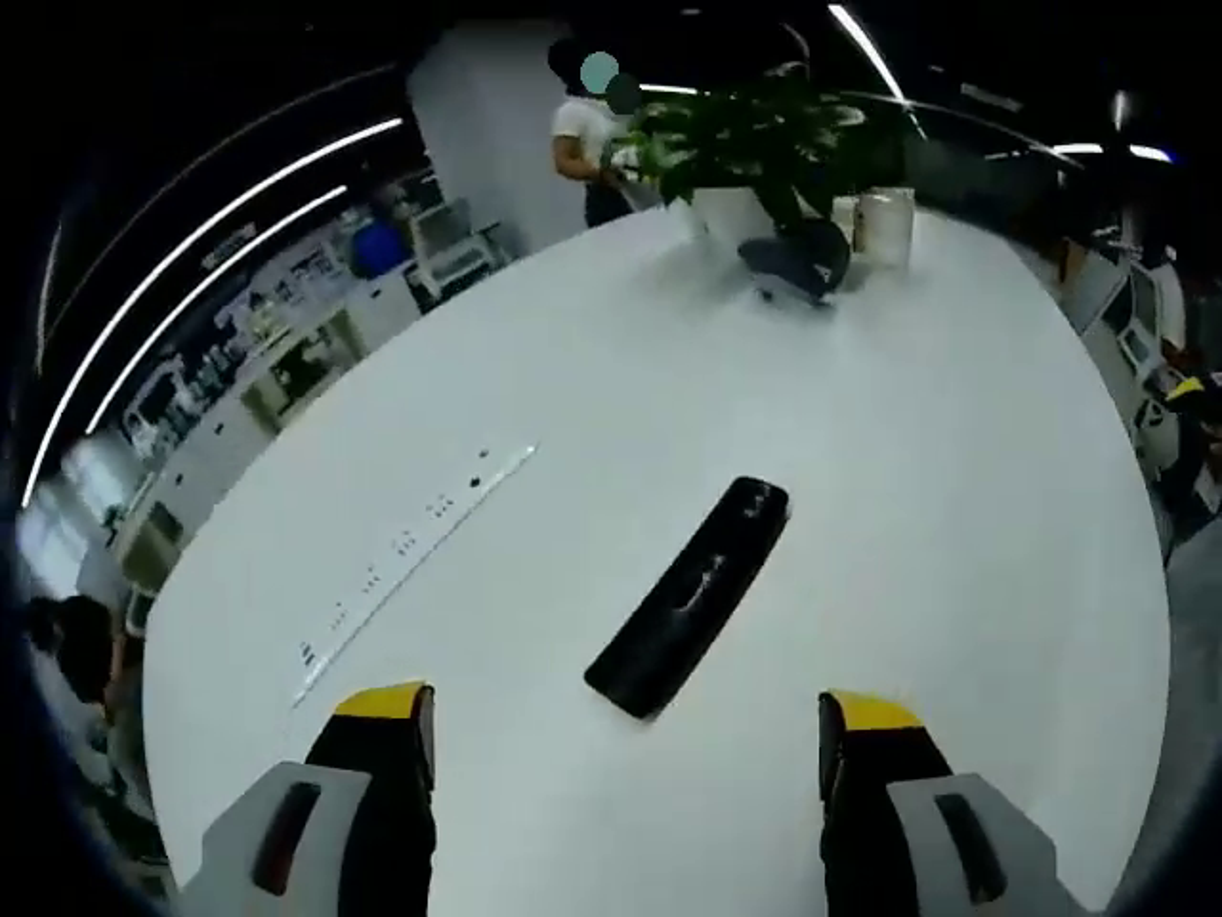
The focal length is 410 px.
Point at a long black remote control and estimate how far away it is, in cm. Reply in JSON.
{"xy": [673, 629], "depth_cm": 19.1}
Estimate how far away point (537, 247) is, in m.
2.13
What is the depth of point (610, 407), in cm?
34.1
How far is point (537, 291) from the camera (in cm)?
61.6
